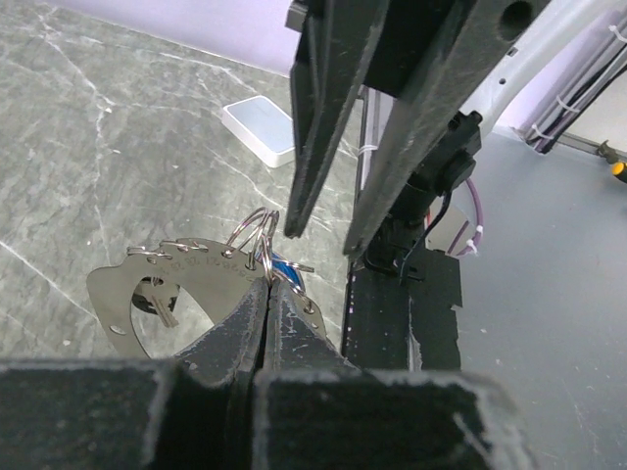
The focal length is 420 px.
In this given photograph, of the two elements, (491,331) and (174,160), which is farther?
(174,160)

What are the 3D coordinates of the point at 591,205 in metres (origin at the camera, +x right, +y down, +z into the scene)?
(0.419, -0.045, 0.658)

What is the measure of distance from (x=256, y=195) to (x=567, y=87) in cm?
51.5

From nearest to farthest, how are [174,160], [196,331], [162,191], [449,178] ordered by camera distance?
1. [196,331]
2. [449,178]
3. [162,191]
4. [174,160]

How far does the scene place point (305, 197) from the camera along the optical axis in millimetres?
133

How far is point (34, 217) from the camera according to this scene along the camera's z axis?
383mm

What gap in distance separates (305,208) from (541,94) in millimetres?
701

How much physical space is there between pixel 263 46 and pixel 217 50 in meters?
0.079

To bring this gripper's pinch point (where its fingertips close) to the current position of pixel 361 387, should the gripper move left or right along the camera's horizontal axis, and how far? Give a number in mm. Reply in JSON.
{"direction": "right", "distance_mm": 18}

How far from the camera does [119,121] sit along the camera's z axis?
49.3cm

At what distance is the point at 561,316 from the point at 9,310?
553mm

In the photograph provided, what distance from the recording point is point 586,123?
2.511 feet

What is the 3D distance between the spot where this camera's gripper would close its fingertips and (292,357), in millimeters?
69

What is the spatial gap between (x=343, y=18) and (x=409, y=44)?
0.043 meters

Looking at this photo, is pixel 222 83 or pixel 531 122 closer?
pixel 222 83

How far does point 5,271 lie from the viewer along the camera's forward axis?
344 millimetres

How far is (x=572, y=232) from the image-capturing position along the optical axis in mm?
601

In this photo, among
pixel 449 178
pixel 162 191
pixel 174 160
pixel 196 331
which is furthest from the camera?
pixel 174 160

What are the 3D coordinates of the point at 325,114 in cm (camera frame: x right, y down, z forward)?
(0.3, -3.5, 12.3)

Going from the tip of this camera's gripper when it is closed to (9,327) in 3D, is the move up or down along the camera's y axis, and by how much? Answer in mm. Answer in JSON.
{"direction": "down", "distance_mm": 55}

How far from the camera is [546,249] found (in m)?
0.561

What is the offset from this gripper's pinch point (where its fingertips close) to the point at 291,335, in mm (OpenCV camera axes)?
(10, 4, -56)

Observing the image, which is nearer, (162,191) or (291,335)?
(291,335)

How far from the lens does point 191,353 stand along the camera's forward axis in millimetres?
81

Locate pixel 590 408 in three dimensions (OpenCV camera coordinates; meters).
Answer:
(0.270, 0.170, 0.424)

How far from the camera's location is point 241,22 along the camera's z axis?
0.654 metres

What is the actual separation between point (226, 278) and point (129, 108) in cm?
44.0
